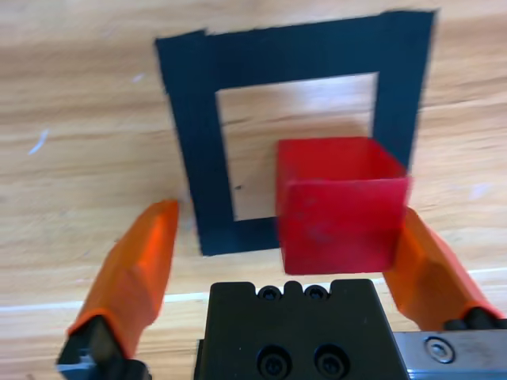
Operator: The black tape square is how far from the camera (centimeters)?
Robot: It's about 11.5 cm away.
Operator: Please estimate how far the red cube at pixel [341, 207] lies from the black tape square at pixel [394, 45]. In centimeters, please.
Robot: ~6.6 cm
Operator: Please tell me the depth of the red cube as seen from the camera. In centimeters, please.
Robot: It's roughly 10.0 cm from the lens.
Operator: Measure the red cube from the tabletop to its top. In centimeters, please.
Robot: I'd say 4.2 cm.
